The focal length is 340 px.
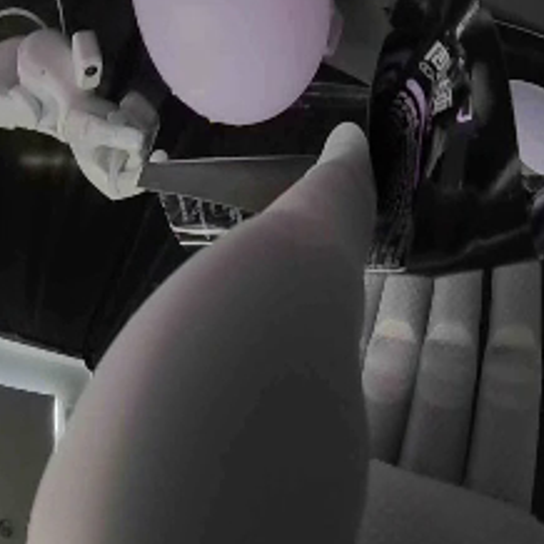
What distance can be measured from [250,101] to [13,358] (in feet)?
5.738

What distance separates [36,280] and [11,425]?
55.1cm

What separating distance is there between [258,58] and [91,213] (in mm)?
1397

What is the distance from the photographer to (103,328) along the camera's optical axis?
162.0cm

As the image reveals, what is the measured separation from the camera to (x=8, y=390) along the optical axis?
127.2 centimetres

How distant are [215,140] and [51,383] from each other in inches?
49.42

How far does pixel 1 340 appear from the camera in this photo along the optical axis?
4.495 feet

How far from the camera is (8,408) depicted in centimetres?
122.7

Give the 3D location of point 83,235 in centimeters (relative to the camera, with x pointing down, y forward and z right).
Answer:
(-13.5, 140.4, -85.7)

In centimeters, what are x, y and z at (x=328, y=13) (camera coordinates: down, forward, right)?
(-16.3, 23.7, 4.4)

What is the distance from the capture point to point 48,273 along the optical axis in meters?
1.393

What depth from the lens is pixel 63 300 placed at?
149.6 cm

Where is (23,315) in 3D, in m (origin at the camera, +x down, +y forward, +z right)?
(0.169, 1.420, -1.236)

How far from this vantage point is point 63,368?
1562 millimetres

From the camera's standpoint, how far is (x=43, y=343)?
60.83 inches

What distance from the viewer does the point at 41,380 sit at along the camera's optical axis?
1.428 meters

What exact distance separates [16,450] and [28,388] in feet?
0.912
